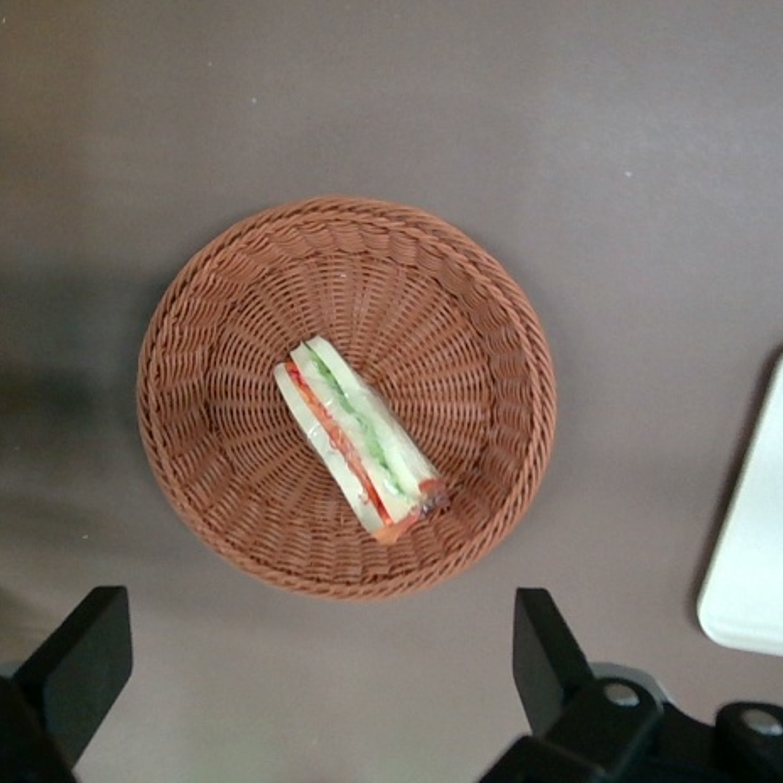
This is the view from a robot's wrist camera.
Input: Up or down, going by the wrist camera, to point the end effector at the basket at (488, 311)?
Output: up
Input: How far in the gripper's pointing direction does the basket lie beyond the fingertips, in cm?
Output: 29.9
Input: need to line the fingers up with the basket, which way, left or right?
Output: right
Input: camera to the sandwich distance pls
(Unit: cm)
Output: 42.1
